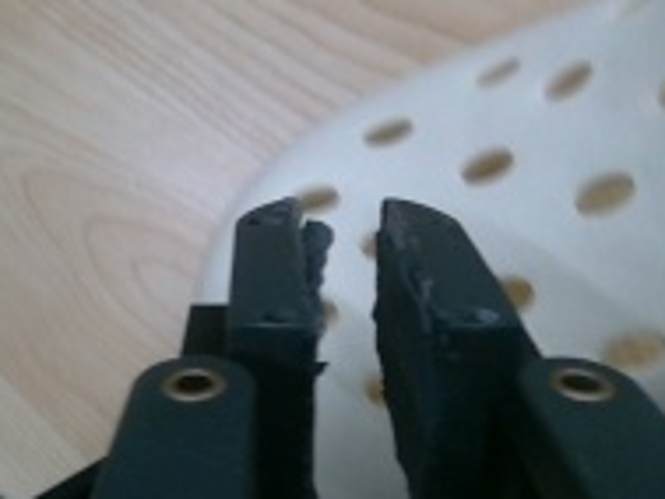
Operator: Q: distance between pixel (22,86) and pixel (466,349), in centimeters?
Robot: ~21.8cm
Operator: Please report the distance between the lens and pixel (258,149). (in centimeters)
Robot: ~22.5cm
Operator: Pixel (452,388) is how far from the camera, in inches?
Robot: ~3.0in
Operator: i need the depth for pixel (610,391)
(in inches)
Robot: ~2.9in
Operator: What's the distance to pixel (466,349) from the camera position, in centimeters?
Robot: ~7.6cm
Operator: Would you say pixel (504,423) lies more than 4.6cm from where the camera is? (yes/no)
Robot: yes
